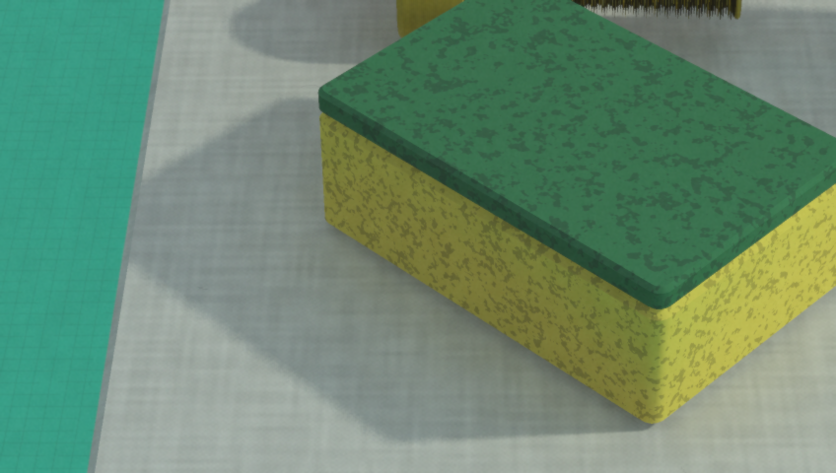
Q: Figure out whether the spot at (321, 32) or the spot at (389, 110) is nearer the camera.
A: the spot at (389, 110)
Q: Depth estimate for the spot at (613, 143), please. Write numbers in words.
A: five hundred ten millimetres
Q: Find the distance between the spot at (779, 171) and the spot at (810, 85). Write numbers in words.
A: ninety-two millimetres
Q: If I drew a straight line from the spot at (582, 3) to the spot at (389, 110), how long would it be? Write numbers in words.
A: ninety-two millimetres
